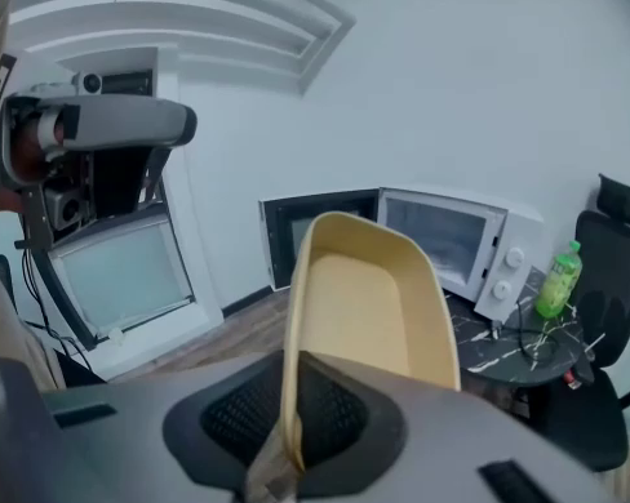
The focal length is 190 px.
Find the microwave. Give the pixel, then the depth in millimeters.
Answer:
[453, 246], 625 millimeters

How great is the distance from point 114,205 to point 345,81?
149.4cm

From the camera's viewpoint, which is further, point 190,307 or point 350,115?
point 190,307

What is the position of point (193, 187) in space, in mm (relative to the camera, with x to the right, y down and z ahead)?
(-703, -379, 974)

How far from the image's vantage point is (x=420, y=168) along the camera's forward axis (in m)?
0.982

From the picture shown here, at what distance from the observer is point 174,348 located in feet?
3.455

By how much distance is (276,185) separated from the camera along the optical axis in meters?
1.383

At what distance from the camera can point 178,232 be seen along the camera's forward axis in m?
0.970

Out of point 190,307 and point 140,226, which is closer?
point 140,226

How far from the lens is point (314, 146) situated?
4.716 feet

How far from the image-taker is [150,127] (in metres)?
0.074

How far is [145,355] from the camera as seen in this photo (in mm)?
912

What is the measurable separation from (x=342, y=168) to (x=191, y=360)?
1651 millimetres

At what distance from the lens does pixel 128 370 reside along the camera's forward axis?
82.3 cm

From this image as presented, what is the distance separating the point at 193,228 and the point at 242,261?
1.451 feet

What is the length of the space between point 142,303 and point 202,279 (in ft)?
1.981

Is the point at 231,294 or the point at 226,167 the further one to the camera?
the point at 231,294

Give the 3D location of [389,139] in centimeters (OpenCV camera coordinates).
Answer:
(44.8, -65.1, 103.9)

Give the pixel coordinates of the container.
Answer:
(375, 299)
